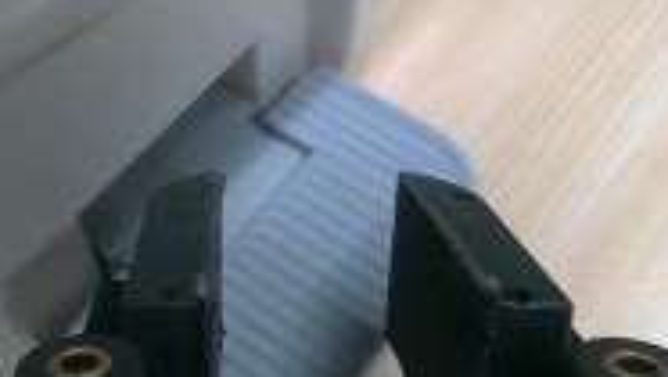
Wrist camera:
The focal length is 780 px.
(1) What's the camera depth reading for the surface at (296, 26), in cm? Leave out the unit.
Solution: 13.6
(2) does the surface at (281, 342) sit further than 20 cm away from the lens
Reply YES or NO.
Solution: NO
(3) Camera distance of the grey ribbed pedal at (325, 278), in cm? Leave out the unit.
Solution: 11.7
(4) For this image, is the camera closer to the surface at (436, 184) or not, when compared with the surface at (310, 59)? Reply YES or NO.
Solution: YES
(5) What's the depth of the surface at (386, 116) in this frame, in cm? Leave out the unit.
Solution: 14.2
